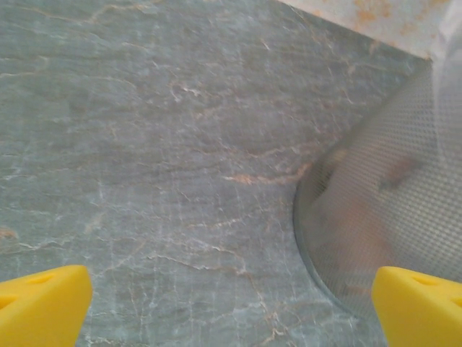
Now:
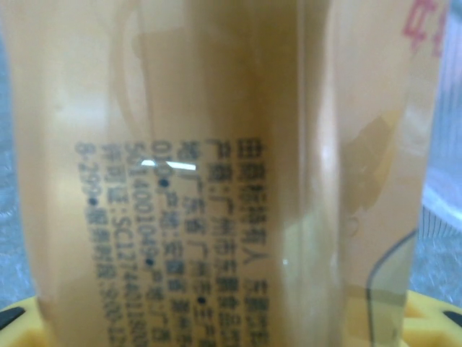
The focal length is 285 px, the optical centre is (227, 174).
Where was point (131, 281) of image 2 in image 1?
moved
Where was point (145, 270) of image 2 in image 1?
moved
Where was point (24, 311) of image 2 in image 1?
on the gripper
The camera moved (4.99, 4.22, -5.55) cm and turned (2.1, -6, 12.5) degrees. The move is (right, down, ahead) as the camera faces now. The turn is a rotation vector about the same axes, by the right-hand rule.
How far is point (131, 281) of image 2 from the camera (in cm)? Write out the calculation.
Same point in image 1: it moved, so can't triangulate
Depth by eye ≈ 6.1 cm
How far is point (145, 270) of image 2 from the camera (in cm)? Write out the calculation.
Same point in image 1: it moved, so can't triangulate
Depth by eye ≈ 6.0 cm
